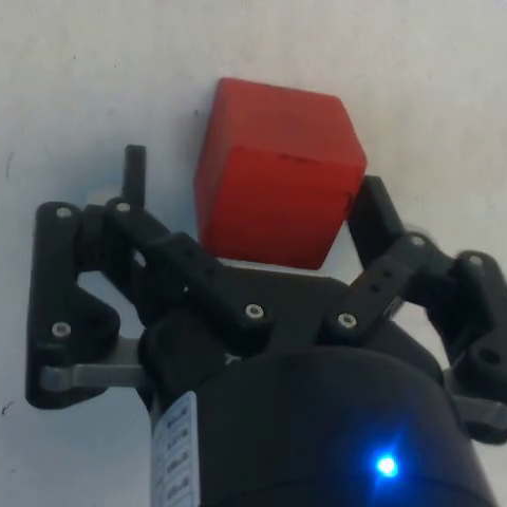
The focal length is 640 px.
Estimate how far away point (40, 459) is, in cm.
42.1
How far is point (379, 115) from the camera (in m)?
0.259
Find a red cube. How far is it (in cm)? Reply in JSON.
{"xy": [278, 168], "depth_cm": 21.0}
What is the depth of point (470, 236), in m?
0.301
